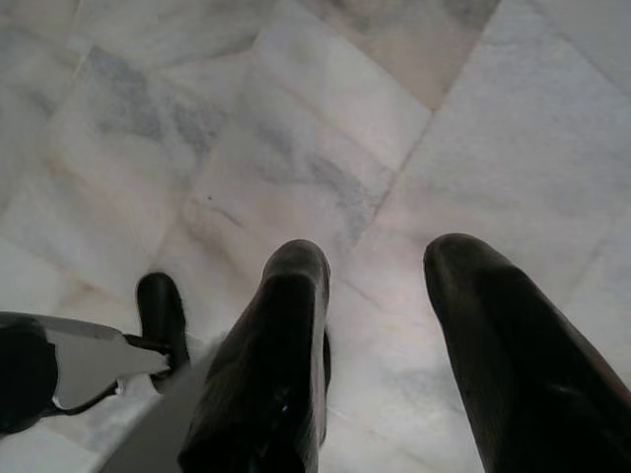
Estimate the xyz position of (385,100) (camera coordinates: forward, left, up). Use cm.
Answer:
(63.6, -11.1, 21.1)

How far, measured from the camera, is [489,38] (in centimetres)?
63.0

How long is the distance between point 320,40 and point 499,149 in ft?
1.094

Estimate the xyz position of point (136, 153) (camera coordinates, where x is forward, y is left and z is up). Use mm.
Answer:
(652, 293, 130)

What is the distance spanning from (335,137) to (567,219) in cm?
39.5

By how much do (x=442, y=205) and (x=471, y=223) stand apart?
55 mm

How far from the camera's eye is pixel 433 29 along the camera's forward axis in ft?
2.070

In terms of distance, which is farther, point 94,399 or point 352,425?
point 352,425

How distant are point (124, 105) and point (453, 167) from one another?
0.542 m

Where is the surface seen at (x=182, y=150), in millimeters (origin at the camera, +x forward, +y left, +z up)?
(649, 216, 134)

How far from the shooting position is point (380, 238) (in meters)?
0.642

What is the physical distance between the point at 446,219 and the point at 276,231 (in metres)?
0.273

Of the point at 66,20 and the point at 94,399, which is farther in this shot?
the point at 66,20

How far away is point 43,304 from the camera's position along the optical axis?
0.663 m

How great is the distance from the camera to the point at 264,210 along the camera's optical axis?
64.7cm

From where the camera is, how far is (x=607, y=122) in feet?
2.077

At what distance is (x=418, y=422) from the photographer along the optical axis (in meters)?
0.647

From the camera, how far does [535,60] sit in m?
0.631

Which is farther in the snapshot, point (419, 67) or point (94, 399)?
point (419, 67)

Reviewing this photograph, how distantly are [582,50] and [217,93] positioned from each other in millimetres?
585

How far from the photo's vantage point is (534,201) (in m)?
0.637
